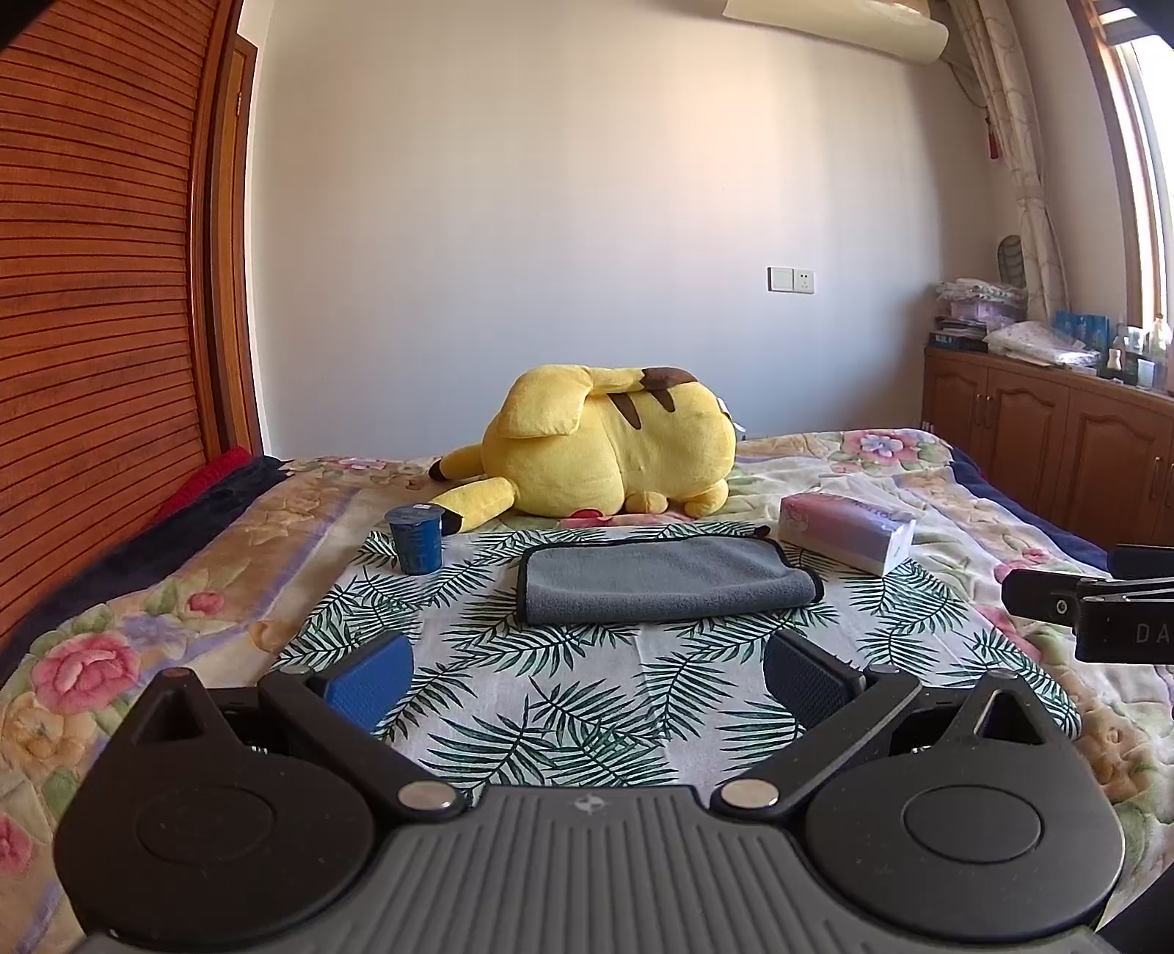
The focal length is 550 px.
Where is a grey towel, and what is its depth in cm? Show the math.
Position in the image: (665, 584)
Endpoints: (517, 590), (808, 571)
Apparent span = √((808 − 517)² + (590 − 571)²) = 292 px
Real span ≈ 27.4 cm
Depth = focal length × real span / apparent span = 550 × 27.4 / 292 = 51.6 cm
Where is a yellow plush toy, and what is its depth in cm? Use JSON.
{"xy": [610, 451], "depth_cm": 77.3}
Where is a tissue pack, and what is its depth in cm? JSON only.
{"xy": [844, 530], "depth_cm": 56.7}
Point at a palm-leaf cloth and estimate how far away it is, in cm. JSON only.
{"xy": [588, 705], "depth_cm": 37.3}
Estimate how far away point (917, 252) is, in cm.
158.1
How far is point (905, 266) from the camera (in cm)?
160.3
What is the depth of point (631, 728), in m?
0.348
